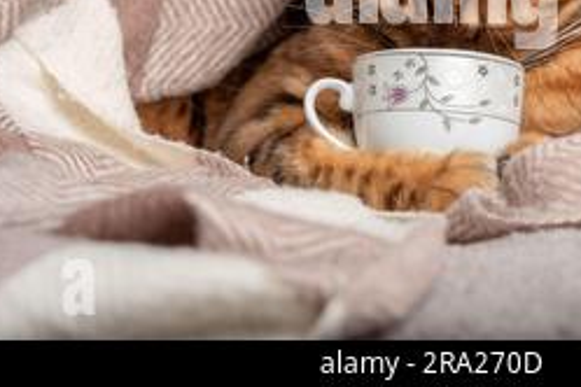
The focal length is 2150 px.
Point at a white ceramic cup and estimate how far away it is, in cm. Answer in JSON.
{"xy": [425, 101], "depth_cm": 99.9}
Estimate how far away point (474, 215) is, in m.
0.897
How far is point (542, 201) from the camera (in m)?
0.927
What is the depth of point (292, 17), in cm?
122.6
